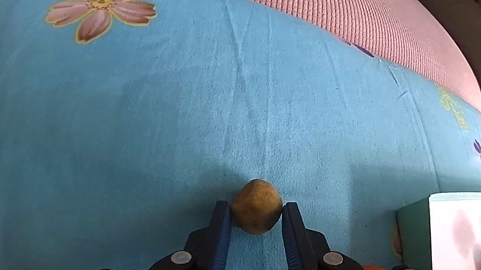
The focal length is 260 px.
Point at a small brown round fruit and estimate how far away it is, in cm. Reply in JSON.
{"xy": [257, 205], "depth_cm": 11.6}
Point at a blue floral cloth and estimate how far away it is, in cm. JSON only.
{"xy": [85, 116], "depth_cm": 11.7}
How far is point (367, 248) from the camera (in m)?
0.144
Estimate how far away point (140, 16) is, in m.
0.161
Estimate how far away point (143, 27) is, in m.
0.157
